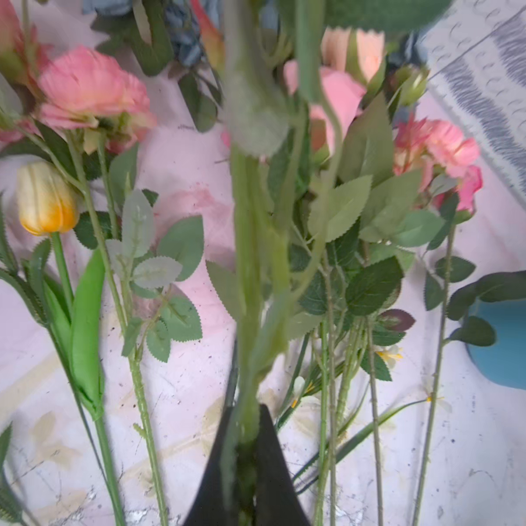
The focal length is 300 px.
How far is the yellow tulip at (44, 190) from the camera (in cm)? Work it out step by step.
True span ≈ 4.3 cm
Endpoints: (39, 161), (52, 234)
Apparent span = √((52 - 39)² + (234 - 161)²) = 74 px
Depth = focal length × true span / apparent span = 300 × 4.3 / 74 = 17.4 cm
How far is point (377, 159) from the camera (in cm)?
20.3
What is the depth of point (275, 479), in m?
0.066
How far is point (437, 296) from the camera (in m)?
0.284
